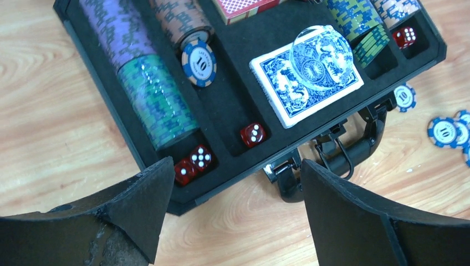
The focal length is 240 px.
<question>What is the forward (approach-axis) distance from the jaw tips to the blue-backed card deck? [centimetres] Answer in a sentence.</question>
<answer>The blue-backed card deck lies ahead of the gripper tips, along the gripper axis, by 7.4 centimetres.</answer>
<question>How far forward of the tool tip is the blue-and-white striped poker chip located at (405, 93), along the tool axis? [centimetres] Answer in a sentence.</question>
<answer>The forward distance from the fingertips along the gripper's pointing direction to the blue-and-white striped poker chip located at (405, 93) is 14.8 centimetres.</answer>
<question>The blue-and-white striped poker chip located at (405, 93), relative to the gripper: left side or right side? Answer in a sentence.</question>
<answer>To center on the blue-and-white striped poker chip located at (405, 93), the arm must translate right.</answer>
